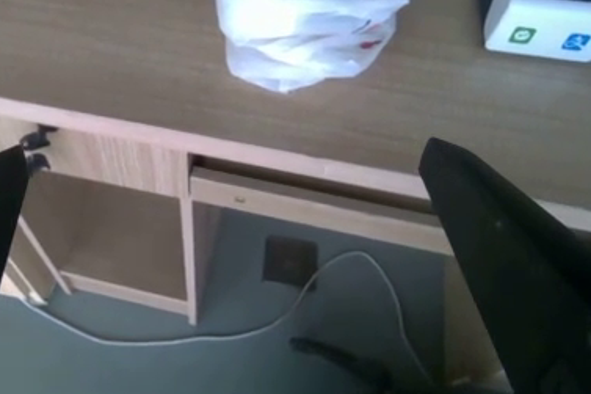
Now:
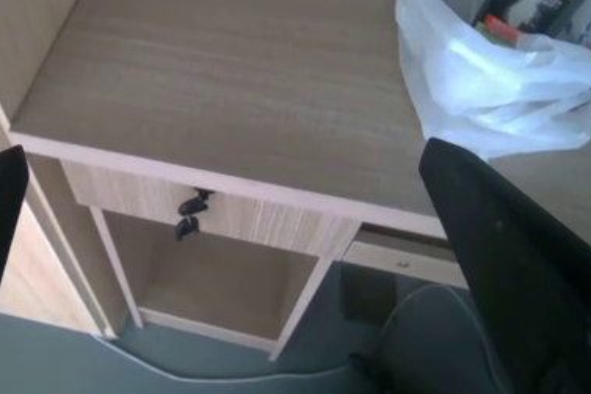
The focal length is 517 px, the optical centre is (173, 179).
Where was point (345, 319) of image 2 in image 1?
[262, 280]
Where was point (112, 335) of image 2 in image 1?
[39, 300]
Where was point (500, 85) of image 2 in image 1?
[275, 17]
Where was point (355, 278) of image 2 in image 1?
[276, 246]
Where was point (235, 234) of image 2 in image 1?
[93, 176]
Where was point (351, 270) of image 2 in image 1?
[273, 239]
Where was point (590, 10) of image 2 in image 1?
out of view
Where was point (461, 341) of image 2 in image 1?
[373, 303]
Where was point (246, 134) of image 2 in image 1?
[78, 73]
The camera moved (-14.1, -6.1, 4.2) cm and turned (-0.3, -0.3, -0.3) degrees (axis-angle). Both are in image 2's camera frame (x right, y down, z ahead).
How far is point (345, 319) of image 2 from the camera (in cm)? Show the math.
Same point in image 1: (262, 280)
Lens distortion: small
Without the rotation = (262, 280) rotated by (0.3, 0.3, 0.3) degrees = (264, 278)
Shift in x = 264 − 345 = -81 px
Pixels from centre = 264 − 173 = 91 px
Depth = (focal length × move right − pixels from centre × move ahead) / shift = (517 × (-14.1) − 91 × 4.2) / (-81) = (-7289.7 − 382.2) / (-81) = -7671.9 / (-81) = 94.7 cm
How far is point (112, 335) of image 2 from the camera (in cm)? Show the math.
Same point in image 1: (39, 300)
Lens distortion: small
Without the rotation = (39, 300) rotated by (0.3, 0.3, 0.3) degrees = (41, 296)
Shift in x = 41 − 112 = -71 px
Pixels from centre = 41 − 173 = -132 px
Depth = (focal length × move right − pixels from centre × move ahead) / shift = (517 × (-14.1) − (-132) × 4.2) / (-71) = (-7289.7 − (-554.4)) / (-71) = -6735.3 / (-71) = 94.9 cm
